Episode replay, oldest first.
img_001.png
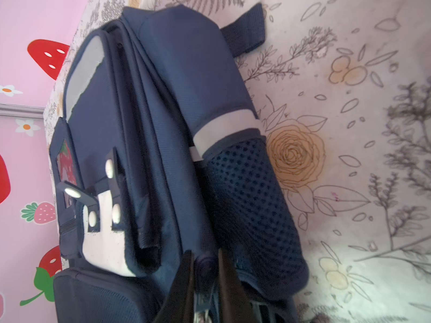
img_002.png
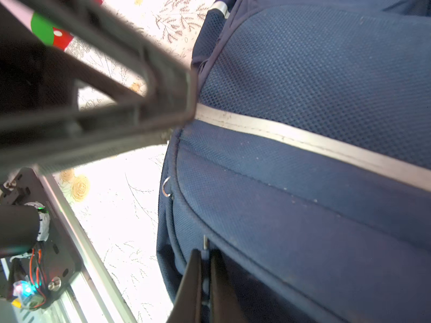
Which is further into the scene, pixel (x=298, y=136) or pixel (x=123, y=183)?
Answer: That would be pixel (x=123, y=183).
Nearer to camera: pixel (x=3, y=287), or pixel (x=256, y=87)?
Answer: Pixel (x=256, y=87) is closer to the camera.
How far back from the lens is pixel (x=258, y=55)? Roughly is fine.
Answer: Roughly 108 millimeters from the viewpoint.
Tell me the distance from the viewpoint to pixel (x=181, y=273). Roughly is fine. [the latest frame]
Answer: Roughly 106 millimeters from the viewpoint.
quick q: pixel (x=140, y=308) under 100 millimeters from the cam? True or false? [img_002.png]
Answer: False.
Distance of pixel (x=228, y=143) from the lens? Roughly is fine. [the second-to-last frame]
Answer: Maybe 95 millimeters.
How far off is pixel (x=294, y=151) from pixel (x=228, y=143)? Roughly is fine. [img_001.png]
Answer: My estimate is 51 millimeters.
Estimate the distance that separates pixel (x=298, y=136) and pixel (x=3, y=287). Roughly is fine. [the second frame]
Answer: My estimate is 409 millimeters.
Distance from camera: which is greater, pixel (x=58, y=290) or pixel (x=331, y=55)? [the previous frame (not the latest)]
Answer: Pixel (x=58, y=290) is farther.
